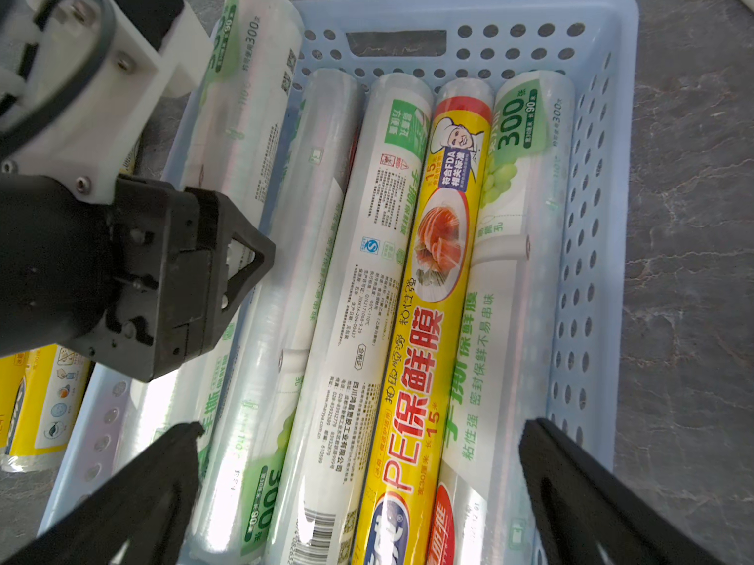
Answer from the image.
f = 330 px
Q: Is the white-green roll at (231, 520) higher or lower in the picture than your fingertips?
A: Lower
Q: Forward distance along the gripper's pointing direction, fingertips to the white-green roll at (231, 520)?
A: Approximately 4.5 cm
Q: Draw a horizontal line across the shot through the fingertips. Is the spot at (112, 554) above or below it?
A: Below
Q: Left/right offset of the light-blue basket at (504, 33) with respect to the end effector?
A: 8.6 cm to the right
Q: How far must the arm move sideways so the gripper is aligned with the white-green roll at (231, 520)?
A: 7.3 cm to the left
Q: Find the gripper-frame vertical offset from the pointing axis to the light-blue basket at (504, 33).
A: 11.3 cm up
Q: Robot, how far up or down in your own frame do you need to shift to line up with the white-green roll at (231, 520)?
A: 12.2 cm down
